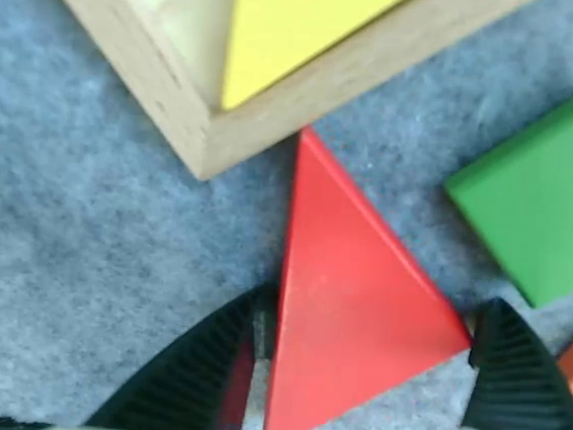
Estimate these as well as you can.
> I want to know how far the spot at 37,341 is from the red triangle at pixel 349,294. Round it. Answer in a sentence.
Measured in 3D, the distance from the spot at 37,341 to the red triangle at pixel 349,294 is 0.09 meters.
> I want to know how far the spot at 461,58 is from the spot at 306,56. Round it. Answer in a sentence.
Measured in 3D, the distance from the spot at 461,58 to the spot at 306,56 is 0.03 meters.
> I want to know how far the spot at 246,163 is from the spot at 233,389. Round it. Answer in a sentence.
Measured in 3D, the distance from the spot at 246,163 to the spot at 233,389 is 0.05 meters.
